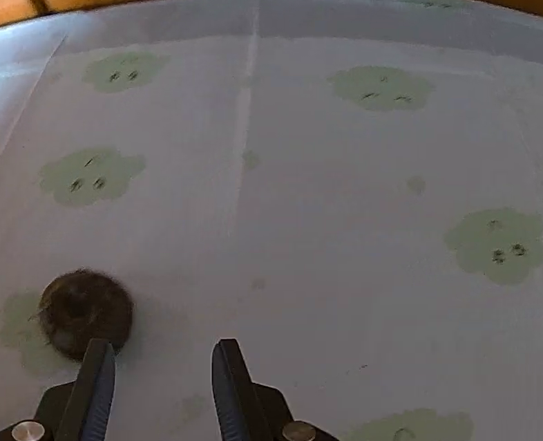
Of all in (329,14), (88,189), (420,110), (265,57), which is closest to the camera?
(88,189)

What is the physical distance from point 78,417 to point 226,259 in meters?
0.135

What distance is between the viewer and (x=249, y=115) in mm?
254

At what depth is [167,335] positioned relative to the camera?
0.613 feet

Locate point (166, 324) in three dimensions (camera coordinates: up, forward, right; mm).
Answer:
(-49, 189, -48)

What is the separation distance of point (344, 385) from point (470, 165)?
145 millimetres

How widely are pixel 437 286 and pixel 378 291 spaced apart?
3.2 cm

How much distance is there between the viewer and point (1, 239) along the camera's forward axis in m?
0.213

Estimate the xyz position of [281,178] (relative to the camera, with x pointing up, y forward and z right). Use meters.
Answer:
(0.022, 0.230, 0.006)

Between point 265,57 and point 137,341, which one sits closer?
point 137,341

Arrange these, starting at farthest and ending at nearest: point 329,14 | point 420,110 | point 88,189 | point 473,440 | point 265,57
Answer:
1. point 329,14
2. point 265,57
3. point 420,110
4. point 88,189
5. point 473,440

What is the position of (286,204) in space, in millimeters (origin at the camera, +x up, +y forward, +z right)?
(8, 221, 8)

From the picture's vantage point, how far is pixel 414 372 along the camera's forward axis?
177 millimetres

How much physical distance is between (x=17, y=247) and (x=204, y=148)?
0.124 m

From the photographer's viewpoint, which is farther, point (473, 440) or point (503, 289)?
point (503, 289)

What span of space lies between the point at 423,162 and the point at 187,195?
13.6cm

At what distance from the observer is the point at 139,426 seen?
0.539ft

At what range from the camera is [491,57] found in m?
0.281

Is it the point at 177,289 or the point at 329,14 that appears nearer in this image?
the point at 177,289

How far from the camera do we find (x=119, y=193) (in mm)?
228

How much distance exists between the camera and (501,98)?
26.0 cm

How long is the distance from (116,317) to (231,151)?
11.5cm

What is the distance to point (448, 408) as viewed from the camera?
0.548 ft
